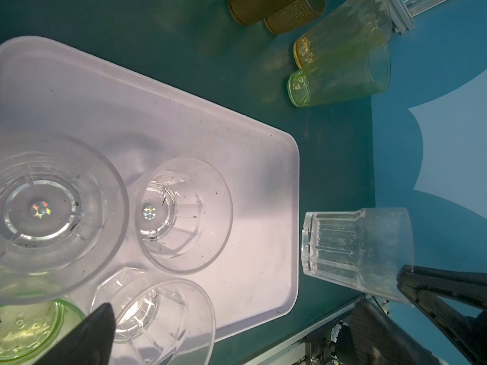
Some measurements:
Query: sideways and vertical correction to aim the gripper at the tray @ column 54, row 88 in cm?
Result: left 14.8 cm and up 6.0 cm
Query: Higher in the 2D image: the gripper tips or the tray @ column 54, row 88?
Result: the tray @ column 54, row 88
